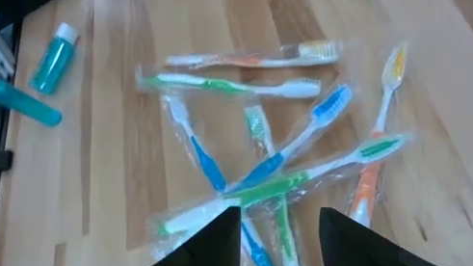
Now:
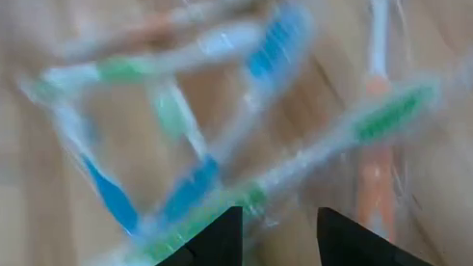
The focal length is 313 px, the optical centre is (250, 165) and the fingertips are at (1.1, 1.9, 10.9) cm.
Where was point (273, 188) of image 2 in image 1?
[311, 177]
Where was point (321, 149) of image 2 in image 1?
[341, 161]
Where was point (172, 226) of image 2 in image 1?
[247, 190]
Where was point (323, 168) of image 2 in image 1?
[340, 170]
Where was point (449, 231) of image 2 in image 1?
[397, 214]
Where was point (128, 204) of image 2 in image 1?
[220, 171]
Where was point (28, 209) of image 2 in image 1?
[129, 162]
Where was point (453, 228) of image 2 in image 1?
[399, 212]
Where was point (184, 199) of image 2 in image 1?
[257, 175]
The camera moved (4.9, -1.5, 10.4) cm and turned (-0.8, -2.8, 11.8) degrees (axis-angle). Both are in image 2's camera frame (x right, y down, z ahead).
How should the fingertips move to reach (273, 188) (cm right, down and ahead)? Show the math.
Match in image 1: (311, 177)
Lens distortion: small
Corrected for the turn = (311, 177) rotated by (0.8, 2.8, -11.8) degrees = (328, 158)
Parallax in x = 328 - 273 = 55 px
Pixels from centre = 328 - 250 = 78 px
Depth = (focal length * move right - pixels from centre * move ahead) / parallax = (313 * 4.9 - 78 * 10.4) / 55 = (1533.7 - 811.2) / 55 = 722.5 / 55 = 13.1 cm
Right of the camera = (x - centre x) * depth / focal length = (273 - 250) * 13.1 / 313 = 1.0 cm
Down from the camera = (y - centre y) * depth / focal length = (188 - 165) * 13.1 / 313 = 1.0 cm
From the fingertips = (right, down, depth) - fingertips = (1.0, 1.0, 13.1) - (1.1, 1.9, 10.9) = (-0.1, -0.9, 2.2) cm
Between the fingers? no
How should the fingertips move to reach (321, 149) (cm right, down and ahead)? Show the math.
Match in image 1: (341, 161)
Lens distortion: small
Corrected for the turn = (341, 161) rotated by (0.8, 2.8, -11.8) degrees = (355, 136)
Parallax in x = 355 - 321 = 34 px
Pixels from centre = 355 - 250 = 105 px
Depth = (focal length * move right - pixels from centre * move ahead) / parallax = (313 * 4.9 - 105 * 10.4) / 34 = (1533.7 - 1092) / 34 = 441.7 / 34 = 13.0 cm
Right of the camera = (x - centre x) * depth / focal length = (321 - 250) * 13.0 / 313 = 2.9 cm
Down from the camera = (y - centre y) * depth / focal length = (149 - 165) * 13.0 / 313 = -0.7 cm
From the fingertips = (right, down, depth) - fingertips = (2.9, -0.7, 13.0) - (1.1, 1.9, 10.9) = (1.8, -2.6, 2.1) cm
Between the fingers? no
